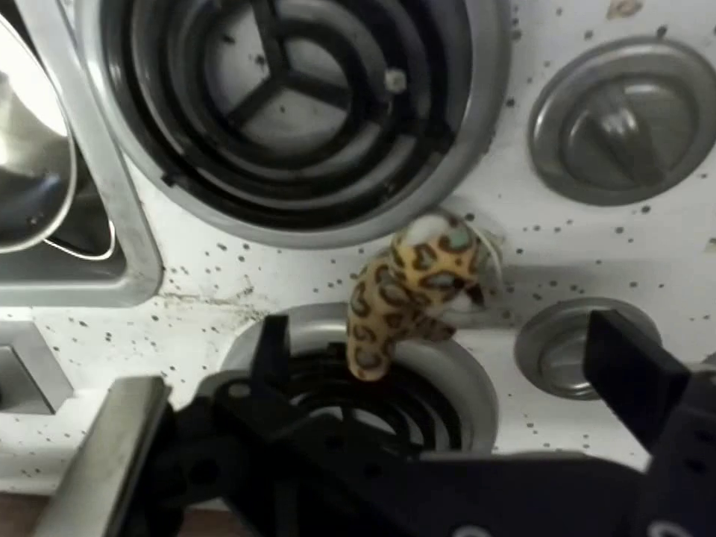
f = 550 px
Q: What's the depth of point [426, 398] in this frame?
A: 225 mm
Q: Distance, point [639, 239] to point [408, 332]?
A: 88 mm
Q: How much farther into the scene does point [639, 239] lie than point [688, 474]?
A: 111 mm
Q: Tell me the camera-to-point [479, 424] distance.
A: 240 mm
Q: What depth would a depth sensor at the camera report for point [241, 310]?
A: 247 mm
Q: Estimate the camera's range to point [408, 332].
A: 195 mm
